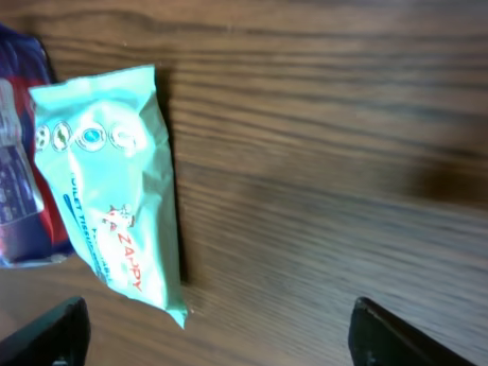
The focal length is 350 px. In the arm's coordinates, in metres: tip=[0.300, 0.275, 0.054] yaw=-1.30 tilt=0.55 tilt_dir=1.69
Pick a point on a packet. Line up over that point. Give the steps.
Packet: at (104, 153)
Where the gripper would land: (295, 229)
Error right in the picture: about -0.081 m
Error up in the picture: about 0.028 m
Picture right, in the arm's axes = (cos(yaw), sin(yaw)) = (cos(-1.30), sin(-1.30)) = (0.267, -0.964)
Picture up, in the arm's axes = (-sin(yaw), cos(yaw)) = (0.964, 0.267)
Move = error right * picture right + error up * picture up = -0.081 * (0.267, -0.964) + 0.028 * (0.964, 0.267) = (0.005, 0.086) m
Goal = tip + move = (0.300, 0.275) + (0.005, 0.086) = (0.305, 0.361) m
Length of the move = sqrt(0.005^2 + 0.086^2) = 0.086 m
Lined up before the move (within 0.02 m)? 0.086 >= 0.02, so no
